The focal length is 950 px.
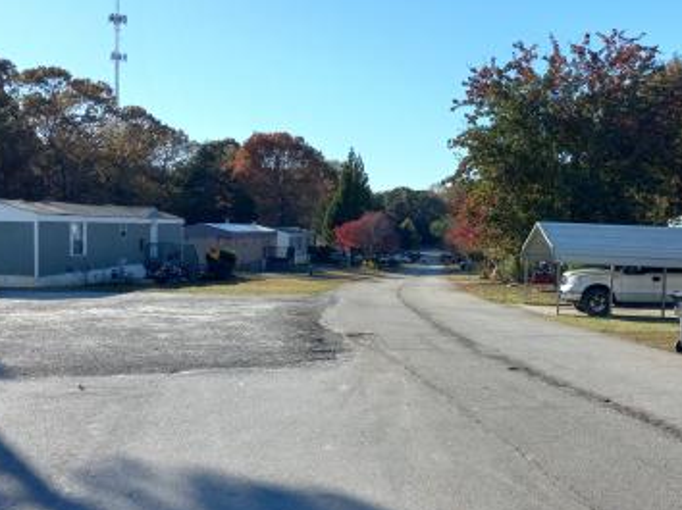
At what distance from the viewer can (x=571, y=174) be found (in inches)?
1569

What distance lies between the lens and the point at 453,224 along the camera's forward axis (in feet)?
226

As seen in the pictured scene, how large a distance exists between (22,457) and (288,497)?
265 cm

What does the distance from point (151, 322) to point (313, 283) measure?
25.6 metres

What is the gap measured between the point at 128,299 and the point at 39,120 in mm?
33814

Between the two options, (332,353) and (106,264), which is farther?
(106,264)

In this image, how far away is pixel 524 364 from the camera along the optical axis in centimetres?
1451

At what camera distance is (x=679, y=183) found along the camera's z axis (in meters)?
43.4

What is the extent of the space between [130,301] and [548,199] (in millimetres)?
18863

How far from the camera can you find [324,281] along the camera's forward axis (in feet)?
168

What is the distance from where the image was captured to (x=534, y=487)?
6.95 metres

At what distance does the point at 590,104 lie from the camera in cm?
4050

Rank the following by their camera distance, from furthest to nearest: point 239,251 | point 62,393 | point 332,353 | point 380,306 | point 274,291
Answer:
point 239,251, point 274,291, point 380,306, point 332,353, point 62,393

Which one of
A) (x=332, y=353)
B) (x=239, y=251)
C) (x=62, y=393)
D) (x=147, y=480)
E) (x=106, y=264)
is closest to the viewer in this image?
(x=147, y=480)

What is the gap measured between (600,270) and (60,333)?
1544cm

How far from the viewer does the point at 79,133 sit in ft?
208

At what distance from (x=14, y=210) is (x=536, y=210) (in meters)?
21.8

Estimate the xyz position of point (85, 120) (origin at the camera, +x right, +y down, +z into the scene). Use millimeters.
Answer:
(-16479, -8723, 63679)

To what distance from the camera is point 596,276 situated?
26655 millimetres

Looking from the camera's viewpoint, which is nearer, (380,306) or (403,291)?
(380,306)

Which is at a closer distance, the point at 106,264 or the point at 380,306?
the point at 380,306

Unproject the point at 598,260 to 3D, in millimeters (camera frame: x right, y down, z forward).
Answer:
(7070, 150, 25520)

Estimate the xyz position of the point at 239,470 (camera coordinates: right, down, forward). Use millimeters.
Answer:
(-800, 1718, 7567)
